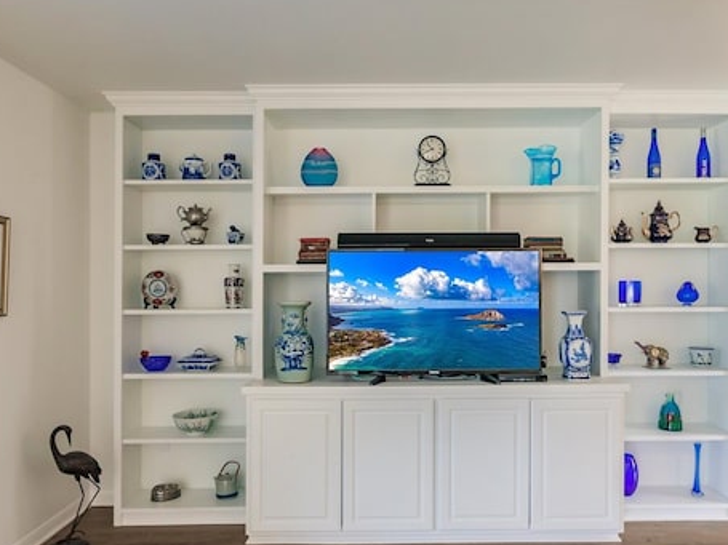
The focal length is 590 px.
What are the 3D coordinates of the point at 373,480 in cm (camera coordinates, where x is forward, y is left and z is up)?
(299, -5, -107)

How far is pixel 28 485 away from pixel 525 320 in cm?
268

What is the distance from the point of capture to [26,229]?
2975 mm

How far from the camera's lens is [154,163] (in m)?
3.37

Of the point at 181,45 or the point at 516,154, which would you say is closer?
the point at 181,45

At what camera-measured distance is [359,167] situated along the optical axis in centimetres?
359

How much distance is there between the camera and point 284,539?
3005mm

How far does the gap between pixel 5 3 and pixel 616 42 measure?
2498 mm

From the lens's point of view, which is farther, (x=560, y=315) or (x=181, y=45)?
(x=560, y=315)

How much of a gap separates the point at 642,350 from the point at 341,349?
185cm

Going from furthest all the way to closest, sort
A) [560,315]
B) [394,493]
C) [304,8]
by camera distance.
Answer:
[560,315]
[394,493]
[304,8]

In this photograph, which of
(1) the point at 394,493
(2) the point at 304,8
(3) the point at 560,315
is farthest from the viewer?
(3) the point at 560,315

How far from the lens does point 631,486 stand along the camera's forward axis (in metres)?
3.35

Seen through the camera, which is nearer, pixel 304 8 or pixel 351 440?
pixel 304 8

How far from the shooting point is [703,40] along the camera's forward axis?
2.62 metres

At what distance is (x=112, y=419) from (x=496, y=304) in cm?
236

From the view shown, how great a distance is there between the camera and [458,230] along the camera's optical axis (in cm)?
354

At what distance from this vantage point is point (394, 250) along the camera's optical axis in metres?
3.08

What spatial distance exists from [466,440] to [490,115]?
1797 mm

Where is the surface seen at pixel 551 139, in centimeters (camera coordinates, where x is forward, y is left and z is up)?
(362, -114, 80)

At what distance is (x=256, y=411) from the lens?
9.90 ft

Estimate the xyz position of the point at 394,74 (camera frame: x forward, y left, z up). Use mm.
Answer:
(2991, -152, 991)

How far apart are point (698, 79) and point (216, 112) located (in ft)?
8.41
